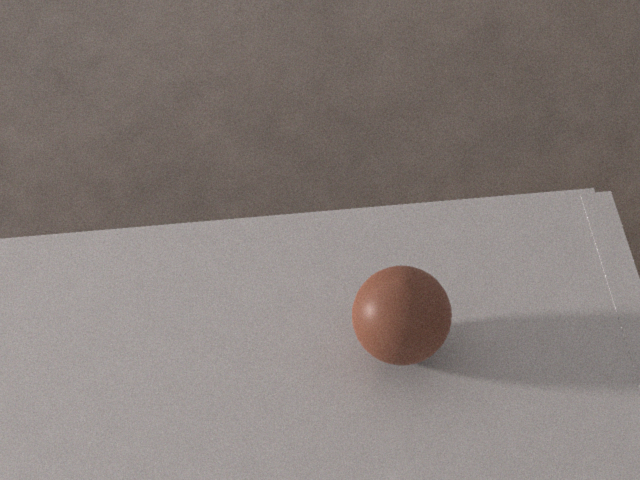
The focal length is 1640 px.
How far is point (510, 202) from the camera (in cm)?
78.1
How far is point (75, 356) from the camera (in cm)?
71.9
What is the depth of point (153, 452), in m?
0.68
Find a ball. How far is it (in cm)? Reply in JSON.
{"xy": [401, 315], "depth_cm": 68.3}
